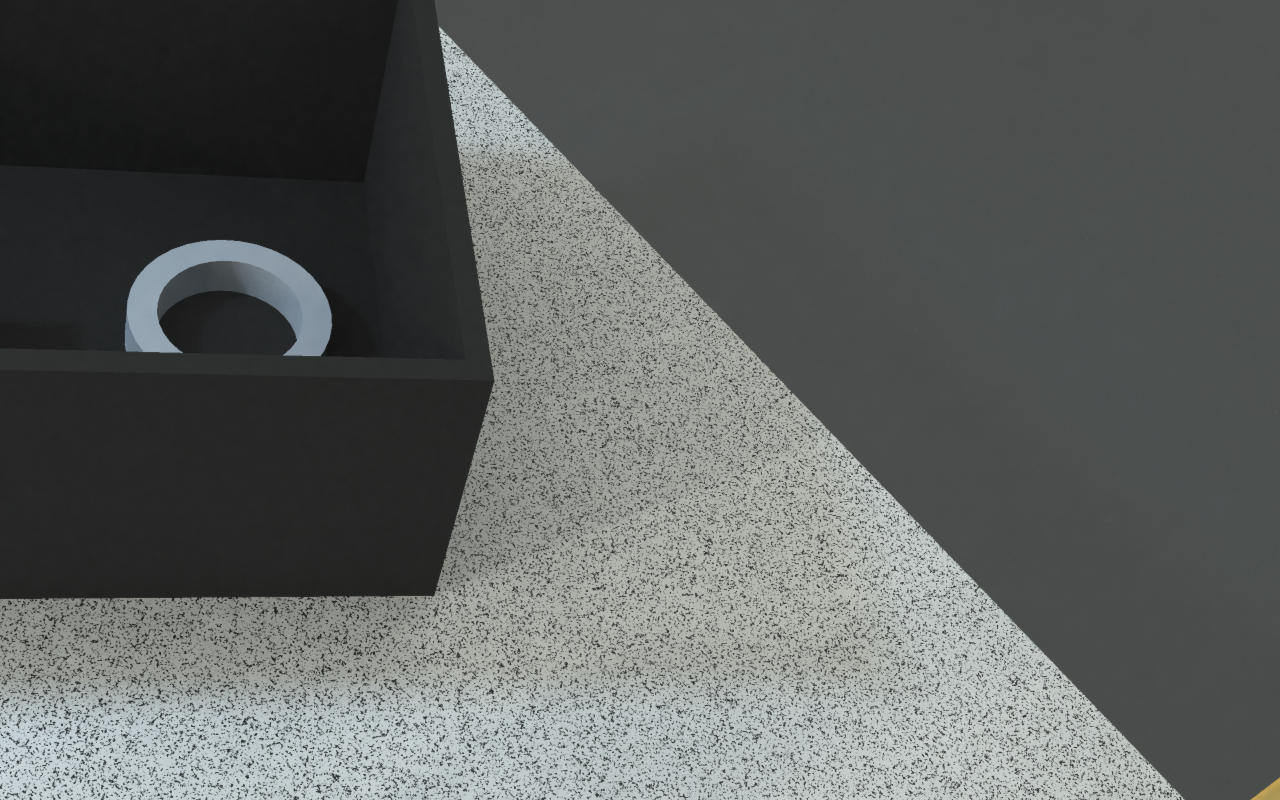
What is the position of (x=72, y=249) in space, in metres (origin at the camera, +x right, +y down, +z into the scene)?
(-0.309, -0.082, 1.156)

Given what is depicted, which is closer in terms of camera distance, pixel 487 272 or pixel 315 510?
pixel 315 510

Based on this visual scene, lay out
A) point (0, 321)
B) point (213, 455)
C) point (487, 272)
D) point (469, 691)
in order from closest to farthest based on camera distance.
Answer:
1. point (213, 455)
2. point (469, 691)
3. point (0, 321)
4. point (487, 272)

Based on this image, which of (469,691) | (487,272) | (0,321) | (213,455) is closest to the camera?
(213,455)

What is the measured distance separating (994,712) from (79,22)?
0.599 metres

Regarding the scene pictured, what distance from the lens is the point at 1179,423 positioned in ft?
7.427

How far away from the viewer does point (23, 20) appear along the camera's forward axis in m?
1.107

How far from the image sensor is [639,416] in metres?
1.178

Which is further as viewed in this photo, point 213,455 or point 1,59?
point 1,59

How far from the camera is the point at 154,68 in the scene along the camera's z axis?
1.146 meters

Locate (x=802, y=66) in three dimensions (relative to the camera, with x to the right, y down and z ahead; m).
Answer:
(0.191, -0.393, 2.501)

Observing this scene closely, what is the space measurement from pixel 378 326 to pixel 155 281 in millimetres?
124

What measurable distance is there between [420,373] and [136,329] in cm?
23.3

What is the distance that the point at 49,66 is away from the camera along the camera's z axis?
1.133 meters

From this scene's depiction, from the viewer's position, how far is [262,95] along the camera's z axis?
1.174 m

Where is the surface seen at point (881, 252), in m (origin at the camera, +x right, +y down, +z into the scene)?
(0.265, -0.162, 2.327)

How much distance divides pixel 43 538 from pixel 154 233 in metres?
0.252

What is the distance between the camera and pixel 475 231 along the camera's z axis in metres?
1.239

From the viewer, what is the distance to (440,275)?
1.008 meters

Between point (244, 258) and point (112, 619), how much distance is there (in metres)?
0.227

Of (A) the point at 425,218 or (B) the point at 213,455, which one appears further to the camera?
(A) the point at 425,218

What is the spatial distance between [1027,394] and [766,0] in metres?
0.632

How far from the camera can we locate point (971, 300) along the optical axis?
231.1cm
